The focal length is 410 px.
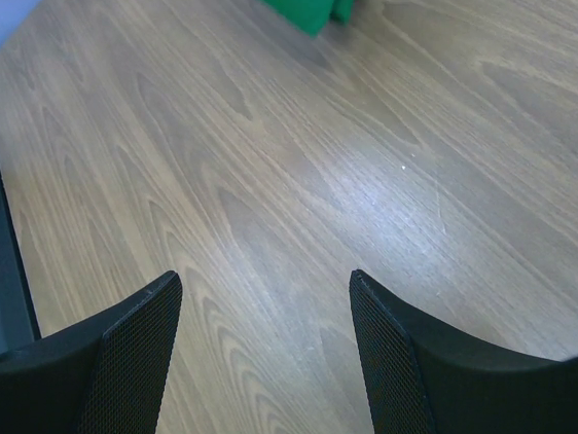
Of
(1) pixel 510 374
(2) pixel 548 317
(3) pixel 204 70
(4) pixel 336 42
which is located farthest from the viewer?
(3) pixel 204 70

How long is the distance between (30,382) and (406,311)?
0.082 metres

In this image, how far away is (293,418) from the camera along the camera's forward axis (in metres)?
0.274

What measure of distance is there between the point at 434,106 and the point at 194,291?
242mm

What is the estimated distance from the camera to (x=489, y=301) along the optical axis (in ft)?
0.805

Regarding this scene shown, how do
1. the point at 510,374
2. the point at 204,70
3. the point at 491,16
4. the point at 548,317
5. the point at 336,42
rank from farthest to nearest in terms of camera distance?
the point at 204,70
the point at 336,42
the point at 491,16
the point at 548,317
the point at 510,374

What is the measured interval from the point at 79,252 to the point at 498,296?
0.395m

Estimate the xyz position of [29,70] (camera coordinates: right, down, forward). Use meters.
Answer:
(-0.400, -0.226, 0.611)

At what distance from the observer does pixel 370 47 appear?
0.343m

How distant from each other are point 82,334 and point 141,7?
21.54 inches

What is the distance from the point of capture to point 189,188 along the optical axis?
38.3cm

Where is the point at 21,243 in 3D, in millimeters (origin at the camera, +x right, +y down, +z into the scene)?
(-326, 32, 479)

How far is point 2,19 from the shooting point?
2.313 ft

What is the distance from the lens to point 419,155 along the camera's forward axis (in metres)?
0.295

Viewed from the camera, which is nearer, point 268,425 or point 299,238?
point 268,425

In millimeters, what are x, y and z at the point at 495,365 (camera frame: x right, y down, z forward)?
(33, 24, 64)

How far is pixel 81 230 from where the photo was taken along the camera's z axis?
43.5 cm

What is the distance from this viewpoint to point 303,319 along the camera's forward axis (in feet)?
0.961

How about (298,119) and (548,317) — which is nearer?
(548,317)

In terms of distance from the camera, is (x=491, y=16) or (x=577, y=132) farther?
(x=491, y=16)

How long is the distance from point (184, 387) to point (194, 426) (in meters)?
0.031

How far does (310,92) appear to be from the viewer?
35.6 cm

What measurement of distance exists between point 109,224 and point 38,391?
1.270ft
